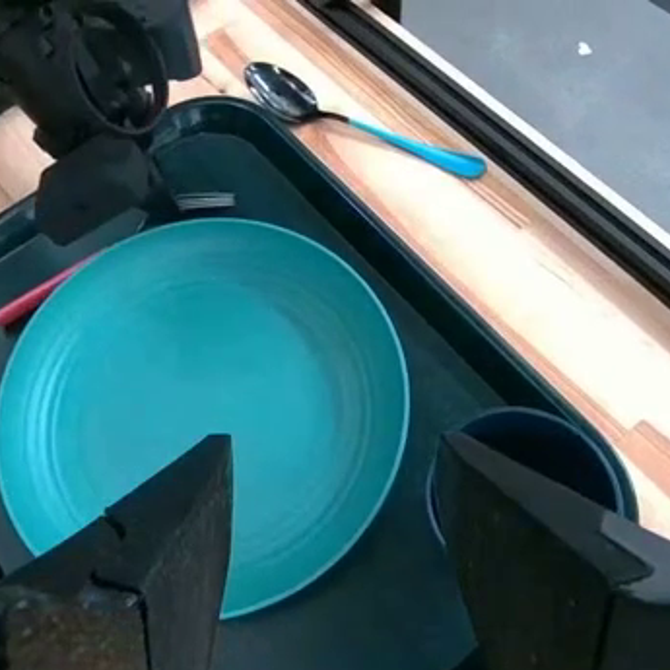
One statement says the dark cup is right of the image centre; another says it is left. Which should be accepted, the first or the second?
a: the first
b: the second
a
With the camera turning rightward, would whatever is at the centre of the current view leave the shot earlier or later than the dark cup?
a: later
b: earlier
b
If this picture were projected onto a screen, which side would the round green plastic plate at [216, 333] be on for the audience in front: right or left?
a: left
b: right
a
